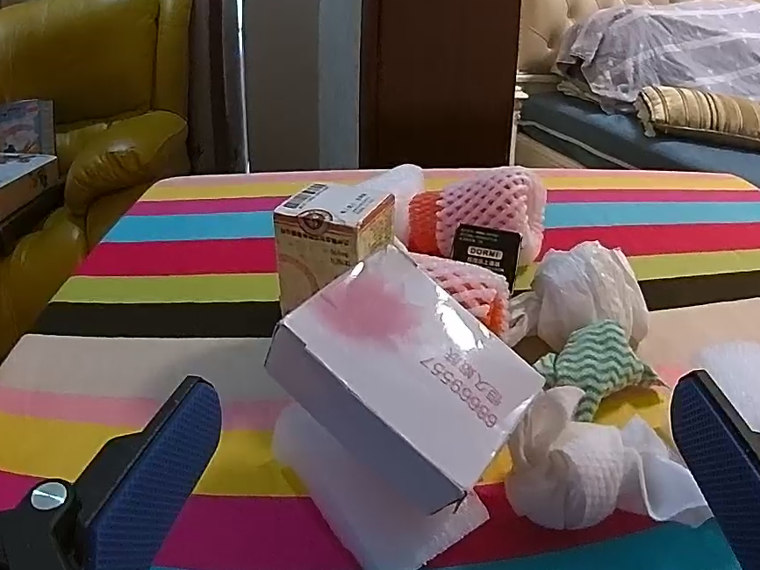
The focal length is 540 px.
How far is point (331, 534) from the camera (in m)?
0.206
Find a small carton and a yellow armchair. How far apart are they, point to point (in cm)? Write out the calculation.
Small carton: pixel (382, 357), depth ≈ 18.8 cm
Yellow armchair: pixel (109, 53), depth ≈ 129.4 cm
Difference in the image plane ≈ 111.8 cm
Depth difference = 129.4 - 18.8 = 110.6 cm
Straight-line distance = sqrt(difference in the image plane^2 + depth difference^2) = sqrt(111.8^2 + 110.6^2) = 157.3 cm
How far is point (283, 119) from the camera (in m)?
1.655
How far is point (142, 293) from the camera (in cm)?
37.1
